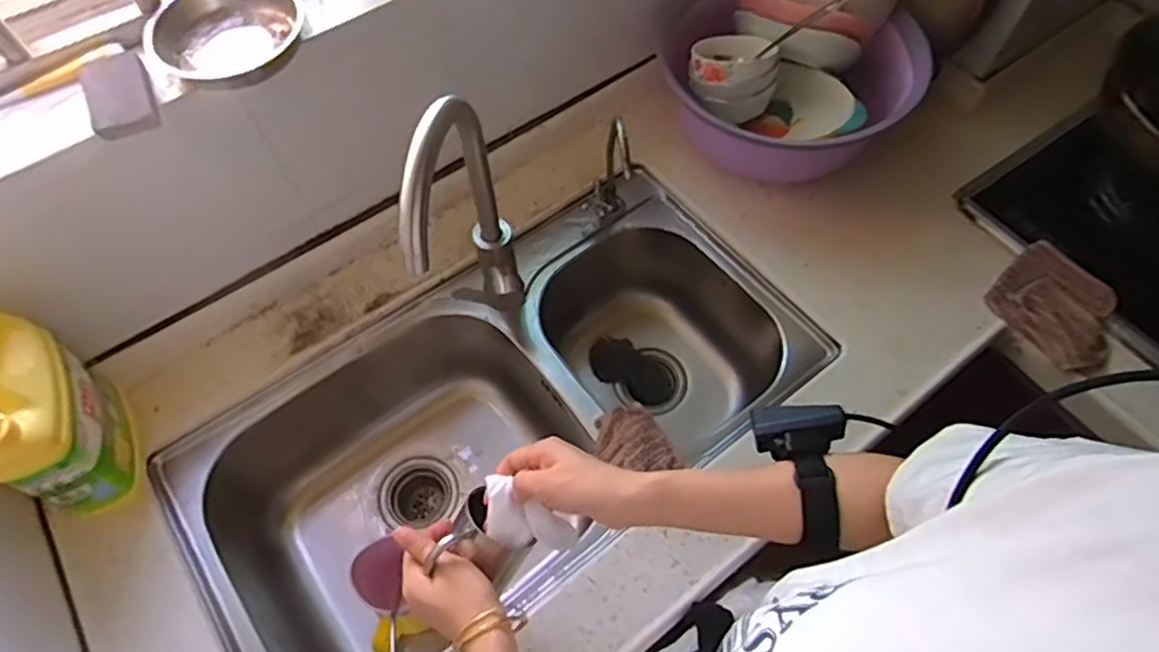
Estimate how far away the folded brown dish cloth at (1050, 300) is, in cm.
79.0
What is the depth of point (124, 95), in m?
0.579
